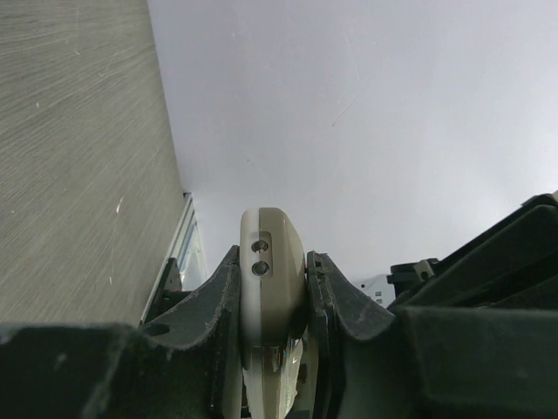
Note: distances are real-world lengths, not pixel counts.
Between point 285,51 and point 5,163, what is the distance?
0.527 metres

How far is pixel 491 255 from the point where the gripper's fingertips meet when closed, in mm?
110

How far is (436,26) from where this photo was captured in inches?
26.41

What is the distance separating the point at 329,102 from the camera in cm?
73.0

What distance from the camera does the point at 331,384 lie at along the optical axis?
7.5 centimetres

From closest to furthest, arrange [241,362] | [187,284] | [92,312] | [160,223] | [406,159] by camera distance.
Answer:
[241,362], [92,312], [160,223], [187,284], [406,159]

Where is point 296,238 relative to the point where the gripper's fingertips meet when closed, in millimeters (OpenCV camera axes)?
(5, -9, -20)

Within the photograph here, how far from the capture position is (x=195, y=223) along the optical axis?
838mm

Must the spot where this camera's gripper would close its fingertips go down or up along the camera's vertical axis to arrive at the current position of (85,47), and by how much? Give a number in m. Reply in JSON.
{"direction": "up", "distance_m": 0.183}

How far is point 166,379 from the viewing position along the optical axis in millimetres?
48

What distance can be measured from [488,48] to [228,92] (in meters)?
0.496

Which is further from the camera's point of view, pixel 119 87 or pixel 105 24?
pixel 119 87

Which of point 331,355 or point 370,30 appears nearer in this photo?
point 331,355

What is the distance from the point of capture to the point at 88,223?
37.5cm

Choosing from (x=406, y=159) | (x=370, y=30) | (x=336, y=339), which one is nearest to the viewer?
(x=336, y=339)

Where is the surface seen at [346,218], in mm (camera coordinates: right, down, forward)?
(156, 21, 861)

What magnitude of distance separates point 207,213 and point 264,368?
0.741 meters

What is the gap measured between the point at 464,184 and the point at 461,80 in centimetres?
23.3

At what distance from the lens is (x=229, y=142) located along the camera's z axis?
75.8 centimetres

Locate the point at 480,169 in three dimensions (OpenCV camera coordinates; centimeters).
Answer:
(44.7, -8.8, 81.6)

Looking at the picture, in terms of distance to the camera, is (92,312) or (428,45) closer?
(92,312)

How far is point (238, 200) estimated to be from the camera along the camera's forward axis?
0.824 metres

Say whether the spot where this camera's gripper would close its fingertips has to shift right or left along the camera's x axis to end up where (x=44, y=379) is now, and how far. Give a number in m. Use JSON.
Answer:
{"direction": "left", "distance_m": 0.021}

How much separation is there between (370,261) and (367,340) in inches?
35.81

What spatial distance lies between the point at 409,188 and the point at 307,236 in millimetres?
254

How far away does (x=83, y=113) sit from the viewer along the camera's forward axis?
378 millimetres

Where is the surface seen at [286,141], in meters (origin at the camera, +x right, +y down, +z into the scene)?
(0.016, -0.137, 0.764)
